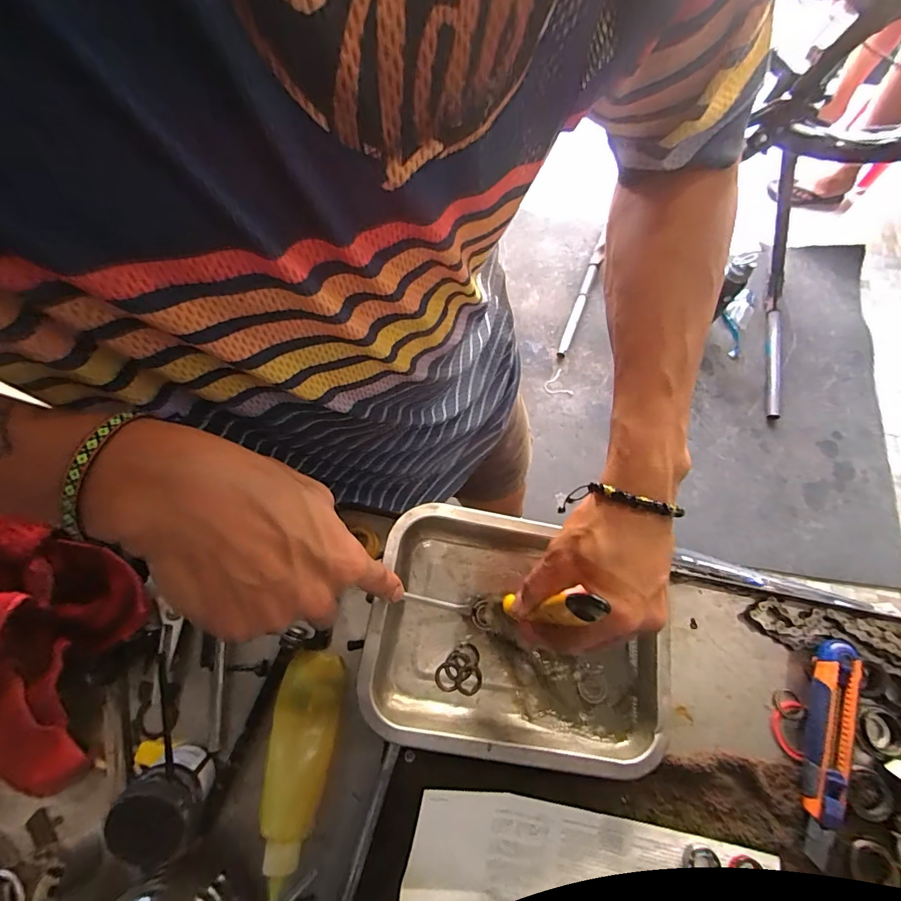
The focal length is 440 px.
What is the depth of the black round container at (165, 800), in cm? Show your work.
Edge pixels: (204, 749), (123, 862)
Actual size parallel to the image plane: about 10.6 cm
Size in the image = sqrt((204 - 123)^2 + (862 - 749)^2) = 139 px
Depth = focal length * actual size / size in the image = 440 * 10.6 / 139 = 33.6 cm
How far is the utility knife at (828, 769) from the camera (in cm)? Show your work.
Edge pixels: (841, 640), (814, 865)
Actual size parallel to the image plane: about 19.3 cm
Size in the image = sqrt((841 - 814)^2 + (865 - 640)^2) = 227 px
Depth = focal length * actual size / size in the image = 440 * 19.3 / 227 = 37.4 cm
